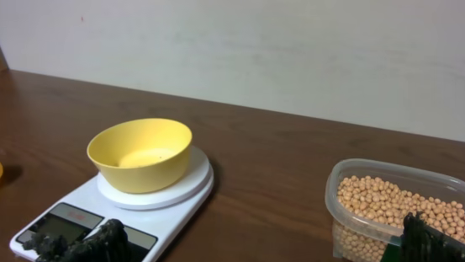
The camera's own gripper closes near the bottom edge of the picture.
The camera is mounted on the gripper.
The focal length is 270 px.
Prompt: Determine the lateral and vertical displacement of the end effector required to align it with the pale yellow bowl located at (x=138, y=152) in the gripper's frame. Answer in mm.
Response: 167 mm to the left, 85 mm down

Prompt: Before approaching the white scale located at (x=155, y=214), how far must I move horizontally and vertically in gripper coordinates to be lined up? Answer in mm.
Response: 119 mm to the left, 122 mm down

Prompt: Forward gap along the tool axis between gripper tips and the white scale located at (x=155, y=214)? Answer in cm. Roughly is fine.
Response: 18 cm

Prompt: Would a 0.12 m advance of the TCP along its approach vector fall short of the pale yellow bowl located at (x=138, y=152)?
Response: Yes

